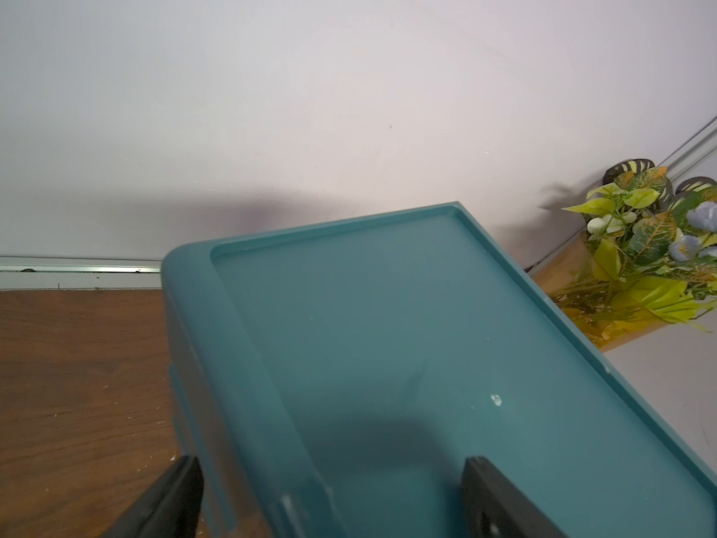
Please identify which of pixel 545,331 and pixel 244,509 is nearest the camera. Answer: Pixel 244,509.
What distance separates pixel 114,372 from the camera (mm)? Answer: 251 mm.
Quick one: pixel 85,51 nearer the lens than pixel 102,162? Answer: Yes.
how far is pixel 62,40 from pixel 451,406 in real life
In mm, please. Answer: 301 mm.
